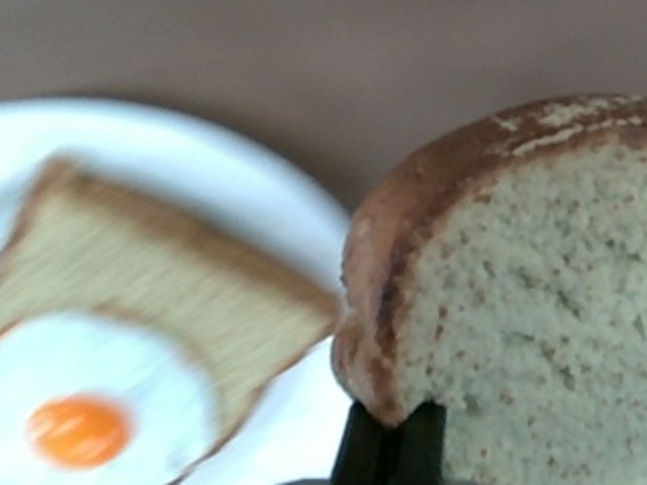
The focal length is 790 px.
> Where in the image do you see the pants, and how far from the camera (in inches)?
Not in view
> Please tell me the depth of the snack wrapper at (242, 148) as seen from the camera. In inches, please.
Snack wrapper not visible
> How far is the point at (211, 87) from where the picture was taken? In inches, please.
11.3
